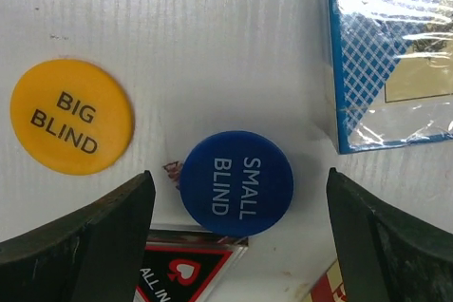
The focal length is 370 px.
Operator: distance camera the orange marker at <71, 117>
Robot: 15.1 centimeters
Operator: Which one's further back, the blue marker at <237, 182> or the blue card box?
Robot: the blue marker
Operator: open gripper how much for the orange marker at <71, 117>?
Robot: 5.1 centimeters
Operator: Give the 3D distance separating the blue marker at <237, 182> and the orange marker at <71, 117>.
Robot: 7.3 centimeters
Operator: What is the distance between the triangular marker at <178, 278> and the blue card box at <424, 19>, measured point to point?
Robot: 14.7 centimeters
